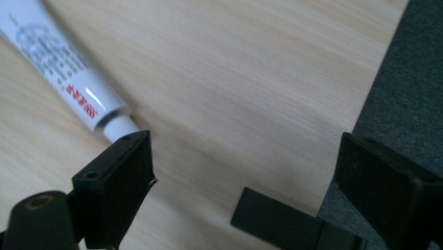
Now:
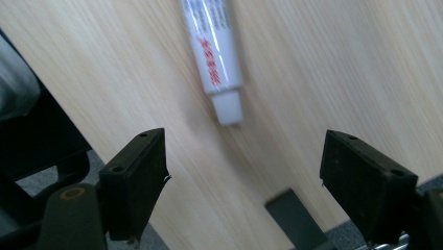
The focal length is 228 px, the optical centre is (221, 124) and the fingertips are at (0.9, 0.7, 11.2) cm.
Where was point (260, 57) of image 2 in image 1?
[140, 83]
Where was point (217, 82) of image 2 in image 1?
[94, 114]
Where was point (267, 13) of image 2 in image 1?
[127, 48]
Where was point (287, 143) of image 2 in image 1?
[212, 142]
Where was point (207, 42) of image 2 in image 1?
[72, 86]
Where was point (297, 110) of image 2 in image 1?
[201, 108]
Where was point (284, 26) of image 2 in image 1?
[148, 50]
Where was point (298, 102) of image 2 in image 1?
[197, 101]
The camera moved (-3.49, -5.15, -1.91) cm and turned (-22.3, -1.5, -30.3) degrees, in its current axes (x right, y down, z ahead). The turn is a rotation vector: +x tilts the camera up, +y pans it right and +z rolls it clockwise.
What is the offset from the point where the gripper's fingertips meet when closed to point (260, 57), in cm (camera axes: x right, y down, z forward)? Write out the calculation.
Same point in image 1: (140, 83)
Lens distortion: small
With the camera's turn undone = (140, 83) rotated by (22.3, 1.5, 30.3) degrees = (195, -60)
Shift in y = -60 - 57 = -117 px
Pixels from centre = -60 - 124 = -184 px
Depth = (focal length · move down - pixels from centre · move ahead) / shift = (228 · (-5.15) - (-184) · (-1.91)) / (-117) = (-1174.2 - 351.44) / (-117) = -1525.64 / (-117) = 13.0 cm
Right of the camera = (x - centre x) · depth / focal length = (260 - 221) · 13.0 / 228 = 2.2 cm
Down from the camera = (y - centre y) · depth / focal length = (57 - 124) · 13.0 / 228 = -3.8 cm
Offset = (right, down, depth) - fingertips = (2.2, -3.8, 13.0) - (0.9, 0.7, 11.2) = (1.3, -4.5, 1.8) cm
Between the fingers? no
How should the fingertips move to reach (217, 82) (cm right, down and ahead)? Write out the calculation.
Same point in image 1: (94, 114)
Lens distortion: small
With the camera's turn undone = (94, 114) rotated by (22.3, 1.5, 30.3) degrees = (133, -51)
Shift in y = -51 - 82 = -133 px
Pixels from centre = -51 - 124 = -175 px
Depth = (focal length · move down - pixels from centre · move ahead) / shift = (228 · (-5.15) - (-175) · (-1.91)) / (-133) = (-1174.2 - 334.25) / (-133) = -1508.45 / (-133) = 11.3 cm
Right of the camera = (x - centre x) · depth / focal length = (217 - 221) · 11.3 / 228 = -0.2 cm
Down from the camera = (y - centre y) · depth / focal length = (82 - 124) · 11.3 / 228 = -2.1 cm
Offset = (right, down, depth) - fingertips = (-0.2, -2.1, 11.3) - (0.9, 0.7, 11.2) = (-1.1, -2.8, 0.1) cm
Between the fingers? no
